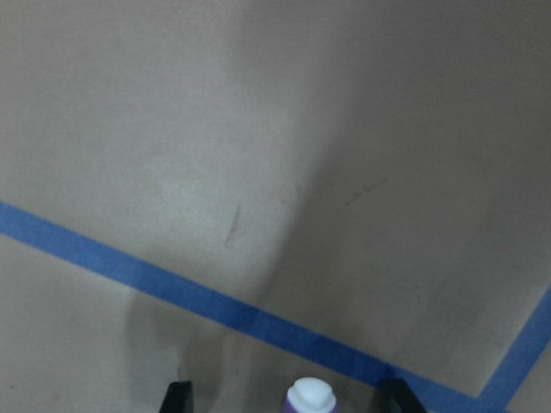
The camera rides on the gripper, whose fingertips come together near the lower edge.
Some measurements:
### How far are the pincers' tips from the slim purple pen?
Approximately 2.1 centimeters.

